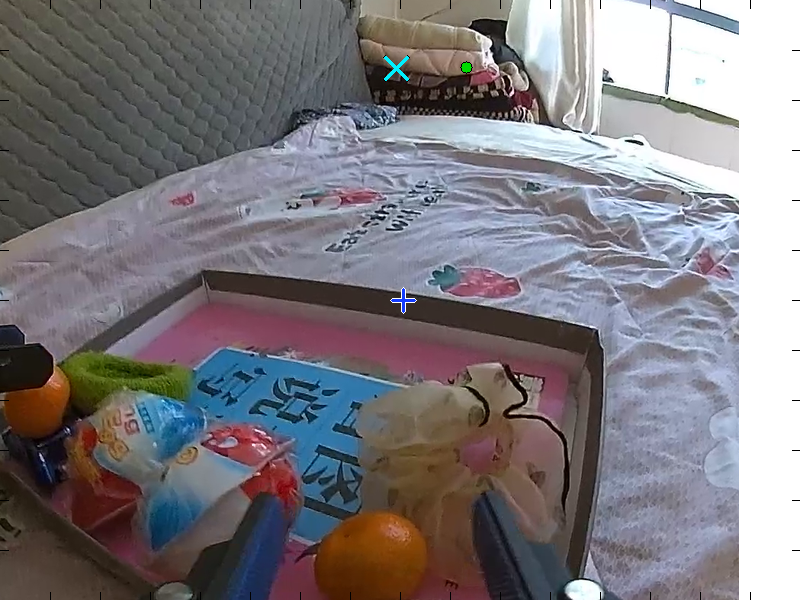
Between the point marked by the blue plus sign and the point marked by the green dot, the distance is one hundred sixty-eight centimetres.
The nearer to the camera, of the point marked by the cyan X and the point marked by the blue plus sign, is the point marked by the blue plus sign.
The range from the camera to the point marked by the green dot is one hundred sixty-six centimetres.
